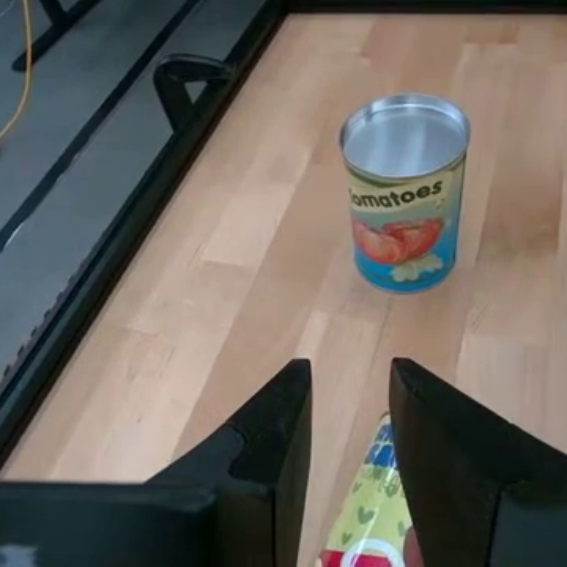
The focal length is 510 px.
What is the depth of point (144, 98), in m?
2.115
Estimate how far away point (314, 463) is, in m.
0.278
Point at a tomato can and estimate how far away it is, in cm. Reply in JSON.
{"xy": [405, 194], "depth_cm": 25.9}
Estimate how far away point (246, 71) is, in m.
0.501
